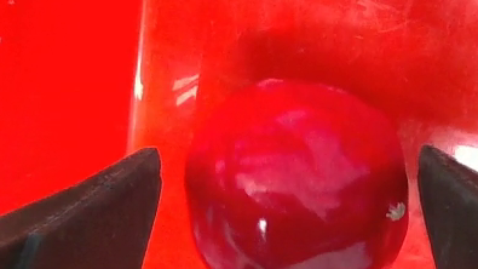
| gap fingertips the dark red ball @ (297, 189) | 1.7 centimeters |
